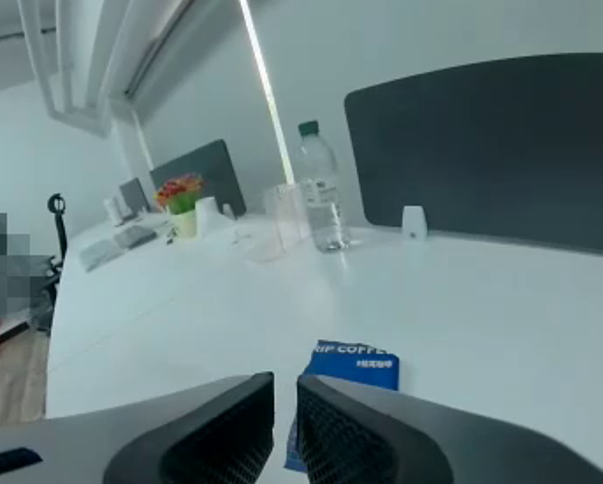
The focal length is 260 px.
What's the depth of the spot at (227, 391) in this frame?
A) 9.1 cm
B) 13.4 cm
A
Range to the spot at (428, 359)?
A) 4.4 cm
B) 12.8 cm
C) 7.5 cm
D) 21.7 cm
D
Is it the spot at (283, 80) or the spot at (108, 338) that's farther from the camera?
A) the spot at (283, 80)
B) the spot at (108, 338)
A
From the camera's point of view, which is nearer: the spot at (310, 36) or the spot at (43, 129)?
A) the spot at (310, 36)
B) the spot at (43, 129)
A
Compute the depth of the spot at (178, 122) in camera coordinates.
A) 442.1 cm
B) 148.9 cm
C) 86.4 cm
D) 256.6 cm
B
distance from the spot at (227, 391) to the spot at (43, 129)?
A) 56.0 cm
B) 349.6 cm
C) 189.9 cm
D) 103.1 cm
B
